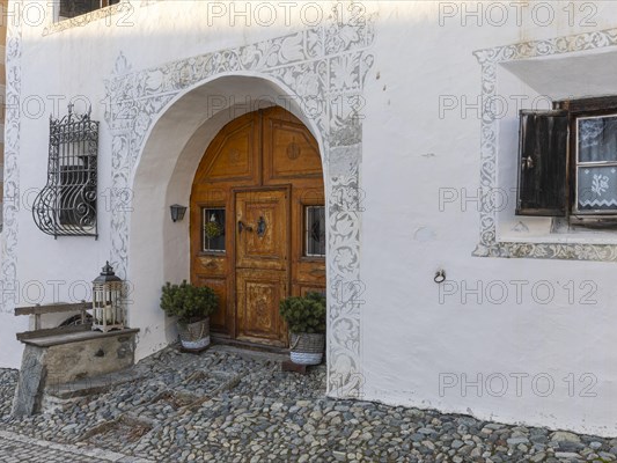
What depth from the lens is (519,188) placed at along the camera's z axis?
156 inches

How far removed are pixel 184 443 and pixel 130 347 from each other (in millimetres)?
2058

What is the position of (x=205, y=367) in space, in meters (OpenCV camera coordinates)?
(-1.06, 1.40, 5.79)

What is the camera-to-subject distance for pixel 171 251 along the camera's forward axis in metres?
6.54

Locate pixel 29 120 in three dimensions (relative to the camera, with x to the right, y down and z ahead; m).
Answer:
(-3.55, -1.41, 7.24)

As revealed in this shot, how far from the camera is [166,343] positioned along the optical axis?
6.42 metres

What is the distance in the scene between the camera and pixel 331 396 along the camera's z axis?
4.73 m

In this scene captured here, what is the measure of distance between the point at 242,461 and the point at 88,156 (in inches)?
161

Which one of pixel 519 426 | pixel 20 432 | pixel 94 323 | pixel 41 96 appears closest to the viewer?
pixel 519 426

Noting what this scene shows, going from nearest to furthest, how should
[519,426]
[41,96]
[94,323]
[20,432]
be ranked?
[519,426], [20,432], [94,323], [41,96]

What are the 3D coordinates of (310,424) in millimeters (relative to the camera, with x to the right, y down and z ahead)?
(18, 1481, 4321)

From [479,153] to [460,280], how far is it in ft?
3.15

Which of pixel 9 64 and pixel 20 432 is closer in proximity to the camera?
pixel 20 432

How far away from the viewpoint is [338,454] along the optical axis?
3864mm

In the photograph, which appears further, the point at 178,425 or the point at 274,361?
the point at 274,361

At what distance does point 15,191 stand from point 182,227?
2.43m

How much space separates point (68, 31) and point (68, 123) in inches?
45.9

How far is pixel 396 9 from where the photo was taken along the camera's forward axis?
4466 millimetres

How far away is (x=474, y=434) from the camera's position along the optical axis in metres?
3.93

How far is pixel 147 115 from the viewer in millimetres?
6046

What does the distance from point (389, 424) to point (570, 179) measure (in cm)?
223

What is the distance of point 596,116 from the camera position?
3.96 meters

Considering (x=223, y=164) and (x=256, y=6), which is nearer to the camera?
(x=256, y=6)
